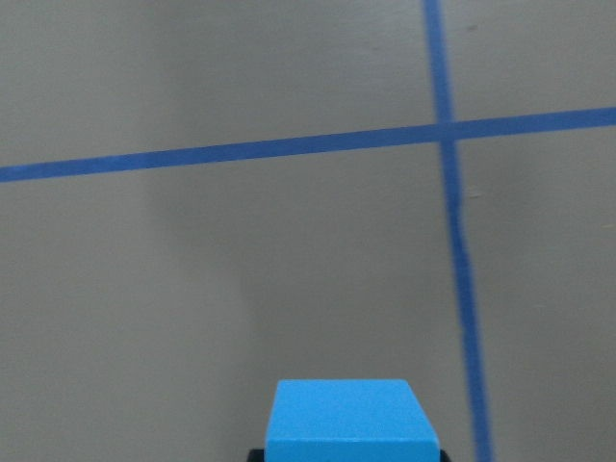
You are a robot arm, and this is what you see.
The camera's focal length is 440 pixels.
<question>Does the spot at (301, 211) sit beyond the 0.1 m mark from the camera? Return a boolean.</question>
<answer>True</answer>
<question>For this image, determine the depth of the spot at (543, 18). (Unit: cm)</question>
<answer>24.2 cm</answer>
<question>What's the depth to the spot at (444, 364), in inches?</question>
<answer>10.0 in</answer>
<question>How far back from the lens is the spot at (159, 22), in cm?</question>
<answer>26.9 cm</answer>
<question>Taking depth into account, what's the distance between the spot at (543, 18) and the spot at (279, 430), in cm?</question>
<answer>24.8 cm</answer>
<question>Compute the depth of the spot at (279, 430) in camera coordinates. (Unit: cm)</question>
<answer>13.3 cm</answer>
